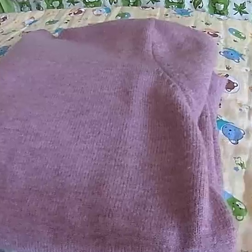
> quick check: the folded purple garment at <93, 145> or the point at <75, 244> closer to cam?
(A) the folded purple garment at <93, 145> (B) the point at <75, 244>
B
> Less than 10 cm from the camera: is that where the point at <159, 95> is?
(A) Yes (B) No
B
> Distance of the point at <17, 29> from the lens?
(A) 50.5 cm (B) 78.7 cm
A
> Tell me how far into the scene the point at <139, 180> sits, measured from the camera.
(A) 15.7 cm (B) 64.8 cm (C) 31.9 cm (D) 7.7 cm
A
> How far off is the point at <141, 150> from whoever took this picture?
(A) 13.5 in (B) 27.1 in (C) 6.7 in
C
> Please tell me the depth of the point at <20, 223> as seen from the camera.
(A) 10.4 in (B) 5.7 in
B
